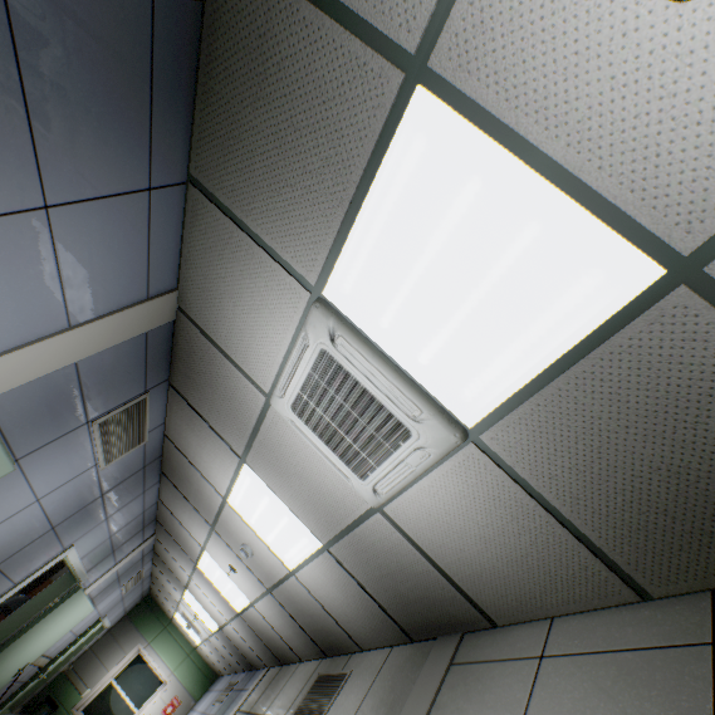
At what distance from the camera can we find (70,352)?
2.40 metres

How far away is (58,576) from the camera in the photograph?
608cm

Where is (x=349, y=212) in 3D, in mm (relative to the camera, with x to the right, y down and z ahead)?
(-32, -602, 1704)

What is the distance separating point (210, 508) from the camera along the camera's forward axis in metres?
4.51

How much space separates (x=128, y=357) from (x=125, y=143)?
1591 mm

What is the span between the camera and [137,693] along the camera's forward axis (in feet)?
33.1

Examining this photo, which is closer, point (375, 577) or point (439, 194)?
point (439, 194)

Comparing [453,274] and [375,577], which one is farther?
[375,577]

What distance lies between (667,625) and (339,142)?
7.38 feet

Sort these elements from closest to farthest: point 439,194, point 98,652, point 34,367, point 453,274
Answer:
point 439,194 → point 453,274 → point 34,367 → point 98,652

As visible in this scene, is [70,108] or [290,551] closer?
[70,108]

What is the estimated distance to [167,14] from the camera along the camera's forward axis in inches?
63.1

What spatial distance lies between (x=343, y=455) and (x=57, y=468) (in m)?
2.52

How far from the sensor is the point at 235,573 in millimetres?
5130

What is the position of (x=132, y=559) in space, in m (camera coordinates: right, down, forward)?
(-4.10, 3.70, 7.16)

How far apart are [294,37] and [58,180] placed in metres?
1.14

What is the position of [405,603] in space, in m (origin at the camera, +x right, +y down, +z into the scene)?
(0.35, 1.80, 2.89)

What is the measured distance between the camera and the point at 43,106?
1.49 metres

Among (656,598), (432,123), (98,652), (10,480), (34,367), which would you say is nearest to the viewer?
(432,123)

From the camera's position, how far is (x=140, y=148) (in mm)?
1894

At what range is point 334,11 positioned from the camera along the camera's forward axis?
4.56 feet

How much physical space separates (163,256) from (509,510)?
7.95 ft

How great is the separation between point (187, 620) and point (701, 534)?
10.6 m
